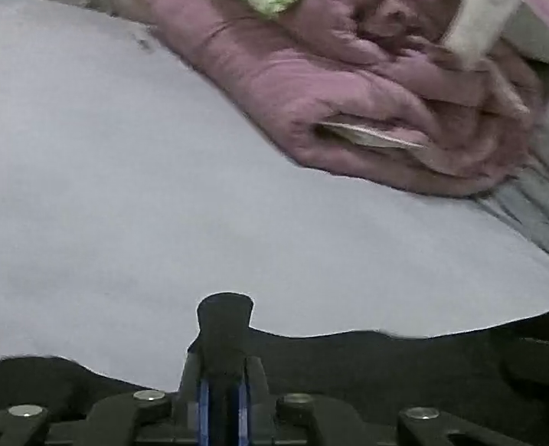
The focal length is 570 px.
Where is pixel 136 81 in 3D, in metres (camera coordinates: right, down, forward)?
(-0.188, -0.196, 0.754)

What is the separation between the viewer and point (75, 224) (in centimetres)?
37.0

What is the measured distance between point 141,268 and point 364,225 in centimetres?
32.5

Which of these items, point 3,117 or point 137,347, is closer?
point 137,347

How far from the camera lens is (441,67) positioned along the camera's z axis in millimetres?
797

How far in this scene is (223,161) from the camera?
61.5 centimetres

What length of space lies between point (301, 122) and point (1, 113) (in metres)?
0.379

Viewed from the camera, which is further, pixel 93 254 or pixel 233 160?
pixel 233 160

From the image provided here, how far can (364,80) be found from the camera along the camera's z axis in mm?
755

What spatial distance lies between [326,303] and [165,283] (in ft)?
0.438

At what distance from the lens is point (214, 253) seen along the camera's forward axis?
1.385 feet

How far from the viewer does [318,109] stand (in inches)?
28.47

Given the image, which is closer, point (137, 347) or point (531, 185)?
point (137, 347)

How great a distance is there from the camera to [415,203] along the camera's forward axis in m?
0.808

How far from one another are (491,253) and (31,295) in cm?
62.0

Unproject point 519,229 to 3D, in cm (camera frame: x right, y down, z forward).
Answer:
(42.3, 1.0, 91.8)

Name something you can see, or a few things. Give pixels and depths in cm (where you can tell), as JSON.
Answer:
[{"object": "black garment", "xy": [381, 367]}, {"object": "grey bed sheet", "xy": [37, 178], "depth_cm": 40.3}]

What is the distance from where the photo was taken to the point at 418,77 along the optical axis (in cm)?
79.3
